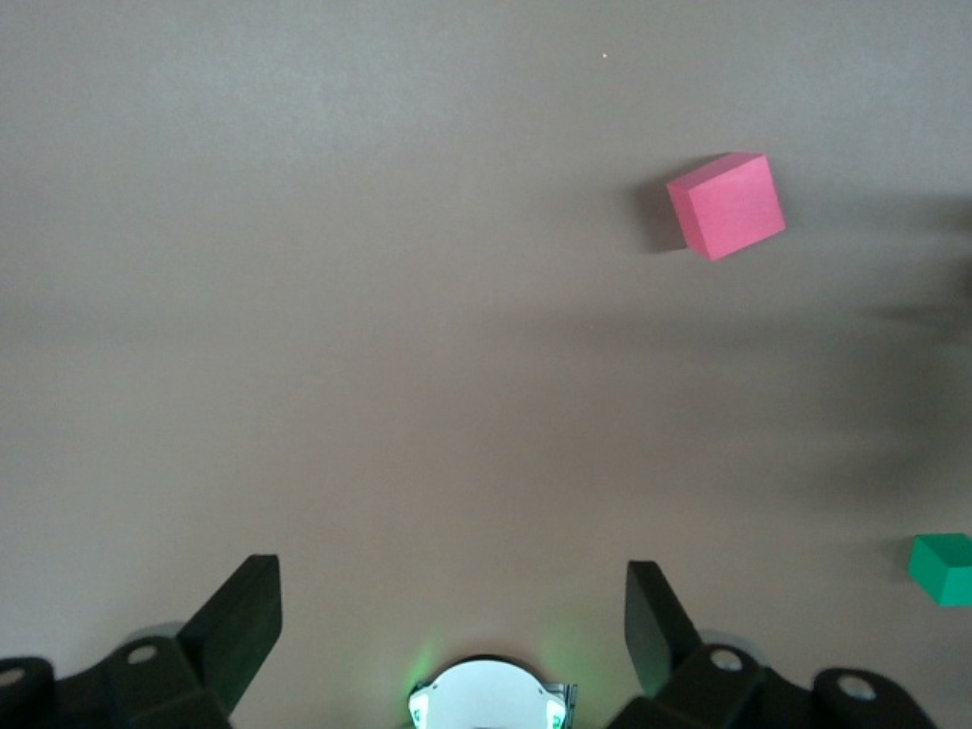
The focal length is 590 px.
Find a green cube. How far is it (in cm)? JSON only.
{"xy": [939, 568], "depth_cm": 58.7}
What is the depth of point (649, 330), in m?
0.535
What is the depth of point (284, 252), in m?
0.515
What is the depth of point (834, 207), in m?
0.492
